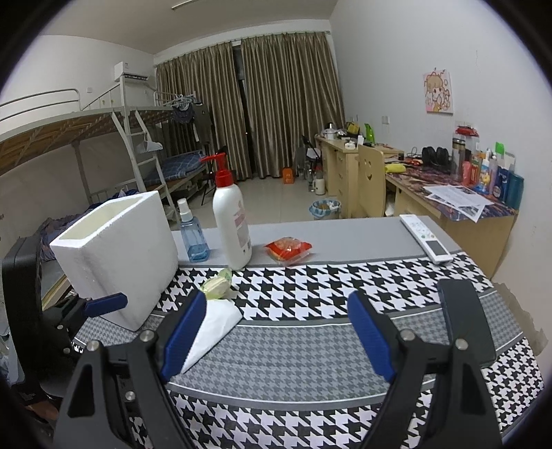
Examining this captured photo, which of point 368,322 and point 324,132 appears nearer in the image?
point 368,322

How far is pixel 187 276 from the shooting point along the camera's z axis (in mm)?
371

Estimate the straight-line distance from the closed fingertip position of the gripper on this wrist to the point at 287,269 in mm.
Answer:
234

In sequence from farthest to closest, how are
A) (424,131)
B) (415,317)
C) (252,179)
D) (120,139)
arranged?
1. (252,179)
2. (120,139)
3. (424,131)
4. (415,317)

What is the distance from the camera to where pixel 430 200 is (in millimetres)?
555

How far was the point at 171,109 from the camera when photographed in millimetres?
2255

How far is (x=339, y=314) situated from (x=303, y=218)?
198.8 centimetres

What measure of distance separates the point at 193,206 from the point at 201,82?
2346 millimetres

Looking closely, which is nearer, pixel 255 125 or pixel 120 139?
pixel 120 139

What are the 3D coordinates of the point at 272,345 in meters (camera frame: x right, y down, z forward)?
(-0.005, 0.136, 0.235)

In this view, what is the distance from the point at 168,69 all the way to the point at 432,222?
4.649 metres

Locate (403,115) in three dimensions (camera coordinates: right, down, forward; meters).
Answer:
(1.094, -1.033, 1.363)

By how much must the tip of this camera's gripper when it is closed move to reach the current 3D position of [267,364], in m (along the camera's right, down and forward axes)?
(-0.011, 0.113, 0.083)

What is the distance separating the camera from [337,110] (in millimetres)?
3106

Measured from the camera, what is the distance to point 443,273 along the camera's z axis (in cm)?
28.6

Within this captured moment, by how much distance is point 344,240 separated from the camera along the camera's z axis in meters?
0.421

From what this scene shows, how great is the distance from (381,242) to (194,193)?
10.833 ft

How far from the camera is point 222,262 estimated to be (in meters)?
0.401

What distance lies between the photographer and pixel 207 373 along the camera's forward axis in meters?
0.202

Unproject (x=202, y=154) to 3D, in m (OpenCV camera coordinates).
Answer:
(-1.313, -1.427, 3.418)

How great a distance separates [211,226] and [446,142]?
2342 mm

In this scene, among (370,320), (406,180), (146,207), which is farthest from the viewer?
(406,180)

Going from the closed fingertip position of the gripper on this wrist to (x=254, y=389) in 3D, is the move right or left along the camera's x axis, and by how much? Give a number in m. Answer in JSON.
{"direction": "left", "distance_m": 0.025}

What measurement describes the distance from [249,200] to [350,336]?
2.775 m

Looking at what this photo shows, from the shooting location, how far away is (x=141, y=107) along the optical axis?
5.256 ft

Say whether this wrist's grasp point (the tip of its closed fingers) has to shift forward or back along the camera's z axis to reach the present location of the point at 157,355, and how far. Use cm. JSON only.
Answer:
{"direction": "back", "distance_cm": 6.7}
